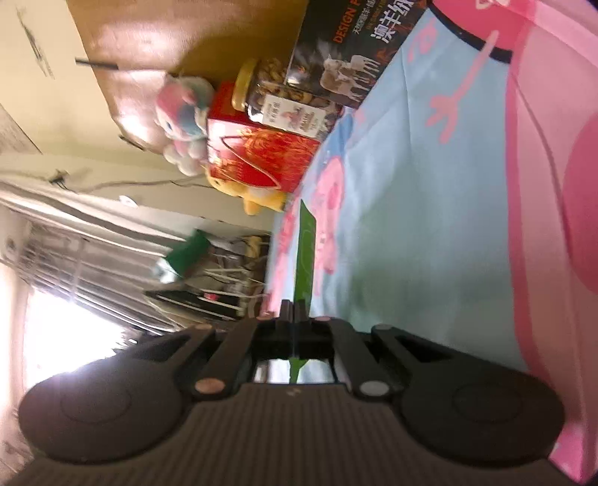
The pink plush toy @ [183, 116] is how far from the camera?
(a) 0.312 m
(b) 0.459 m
(b)
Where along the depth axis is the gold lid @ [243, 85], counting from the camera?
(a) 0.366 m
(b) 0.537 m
(a)
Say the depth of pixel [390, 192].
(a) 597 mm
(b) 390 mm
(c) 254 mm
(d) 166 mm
(d)
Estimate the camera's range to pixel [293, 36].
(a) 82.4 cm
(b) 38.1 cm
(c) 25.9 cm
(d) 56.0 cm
(b)
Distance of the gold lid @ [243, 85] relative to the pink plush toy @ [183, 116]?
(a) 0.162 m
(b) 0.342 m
(a)
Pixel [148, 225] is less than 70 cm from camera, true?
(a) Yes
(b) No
(b)
